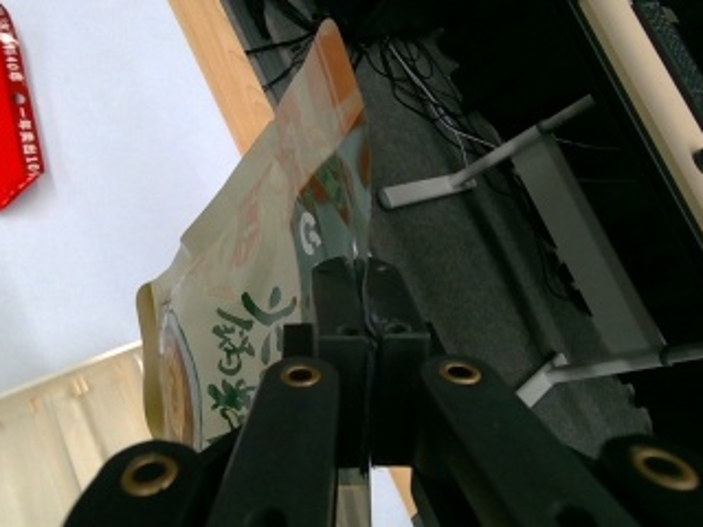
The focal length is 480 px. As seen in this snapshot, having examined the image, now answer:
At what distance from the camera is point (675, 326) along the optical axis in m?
1.586

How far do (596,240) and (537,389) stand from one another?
0.530 m

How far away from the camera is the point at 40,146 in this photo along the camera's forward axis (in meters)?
0.318

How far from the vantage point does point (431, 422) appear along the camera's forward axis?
0.227 ft

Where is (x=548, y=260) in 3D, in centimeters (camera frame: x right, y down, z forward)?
(81.4, -1.4, 206.6)

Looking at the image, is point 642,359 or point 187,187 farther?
point 642,359

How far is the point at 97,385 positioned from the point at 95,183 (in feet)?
0.479

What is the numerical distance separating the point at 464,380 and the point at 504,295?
1.799 meters

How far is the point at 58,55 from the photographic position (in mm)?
346

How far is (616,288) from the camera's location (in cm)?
154.2

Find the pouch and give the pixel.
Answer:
(251, 273)

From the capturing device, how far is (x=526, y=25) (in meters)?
1.842

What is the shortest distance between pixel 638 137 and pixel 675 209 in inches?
5.56

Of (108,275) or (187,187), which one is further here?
(187,187)

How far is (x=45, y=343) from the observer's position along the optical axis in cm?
28.1

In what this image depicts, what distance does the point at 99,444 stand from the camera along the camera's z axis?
0.916ft

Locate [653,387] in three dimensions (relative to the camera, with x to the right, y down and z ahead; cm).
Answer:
(118.5, 49.1, 198.0)

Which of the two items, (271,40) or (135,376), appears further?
(271,40)
